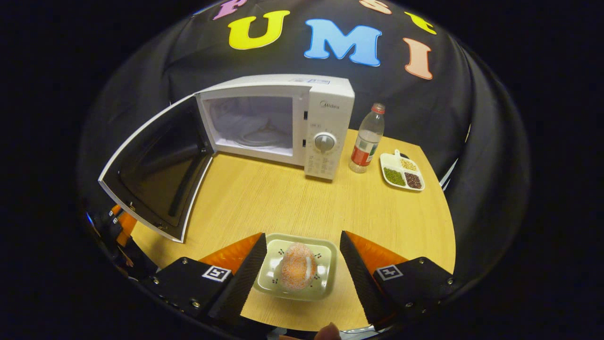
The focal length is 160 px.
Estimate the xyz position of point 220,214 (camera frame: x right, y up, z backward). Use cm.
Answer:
(-19.2, -10.9, -30.2)

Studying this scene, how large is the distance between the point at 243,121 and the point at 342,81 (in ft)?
1.267

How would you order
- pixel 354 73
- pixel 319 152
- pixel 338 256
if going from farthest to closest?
pixel 354 73
pixel 319 152
pixel 338 256

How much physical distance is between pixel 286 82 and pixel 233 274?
1.073ft

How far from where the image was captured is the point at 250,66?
48.7 cm

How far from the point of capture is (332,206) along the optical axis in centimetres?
33.5

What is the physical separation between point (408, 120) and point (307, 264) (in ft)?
2.383

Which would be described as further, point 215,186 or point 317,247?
point 215,186

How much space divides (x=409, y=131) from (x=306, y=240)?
697 millimetres

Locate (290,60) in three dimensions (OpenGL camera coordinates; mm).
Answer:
(-50, 534, -456)

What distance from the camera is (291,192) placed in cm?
35.9

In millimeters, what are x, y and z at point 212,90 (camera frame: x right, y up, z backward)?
(-220, 227, -263)

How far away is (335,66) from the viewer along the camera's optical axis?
46.4cm

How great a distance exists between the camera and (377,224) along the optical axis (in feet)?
0.977

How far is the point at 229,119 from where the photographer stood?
0.460 m

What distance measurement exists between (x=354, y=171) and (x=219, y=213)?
37.7 cm

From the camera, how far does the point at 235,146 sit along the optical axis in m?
0.409

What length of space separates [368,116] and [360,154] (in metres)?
0.115

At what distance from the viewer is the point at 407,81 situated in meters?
0.397

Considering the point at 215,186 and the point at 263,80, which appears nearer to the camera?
the point at 263,80

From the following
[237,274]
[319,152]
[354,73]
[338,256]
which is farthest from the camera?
[354,73]

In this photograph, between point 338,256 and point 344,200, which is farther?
point 344,200

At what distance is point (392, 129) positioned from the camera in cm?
59.1
